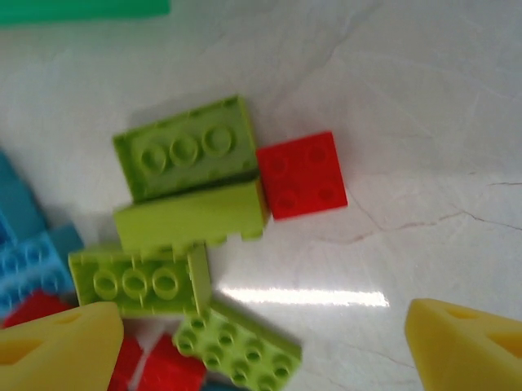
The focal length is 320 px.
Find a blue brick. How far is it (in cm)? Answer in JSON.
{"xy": [33, 265], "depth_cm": 16.3}
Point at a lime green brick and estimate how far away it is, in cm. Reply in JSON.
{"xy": [201, 147], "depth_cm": 14.4}
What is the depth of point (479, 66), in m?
0.13
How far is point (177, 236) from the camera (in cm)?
13.4
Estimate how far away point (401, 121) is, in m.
0.14
